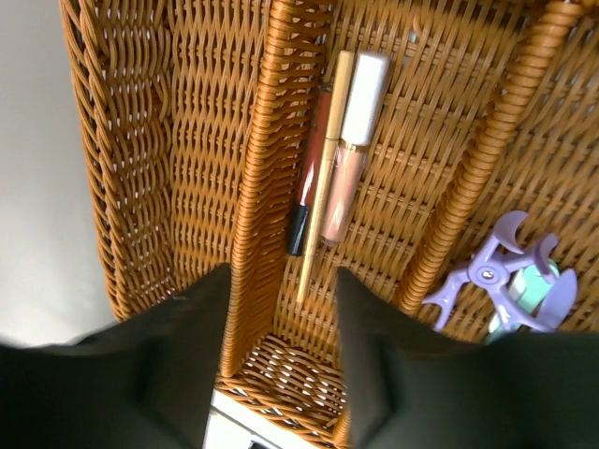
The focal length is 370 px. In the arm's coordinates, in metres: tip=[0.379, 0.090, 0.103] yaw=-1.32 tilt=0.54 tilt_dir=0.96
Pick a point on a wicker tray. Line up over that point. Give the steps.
Wicker tray: pixel (131, 140)
Spot straight below the gripper: (330, 208)
Offset right in the image: about -0.118 m
Offset up in the image: about 0.031 m
Image right, in the arm's axes = (cos(yaw), sin(yaw)) = (cos(-1.32), sin(-1.32)) = (0.248, -0.969)
Image up, in the arm's axes = (-sin(yaw), cos(yaw)) = (0.969, 0.248)
Move = offset right * image right + offset up * image up = -0.118 * (0.248, -0.969) + 0.031 * (0.969, 0.248) = (0.001, 0.122) m
New position = tip + move = (0.379, 0.090) + (0.001, 0.122) = (0.380, 0.212) m
Length of the move = sqrt(0.001^2 + 0.122^2) = 0.122 m
Lined up before the move (within 0.02 m)? 0.122 >= 0.02, so no
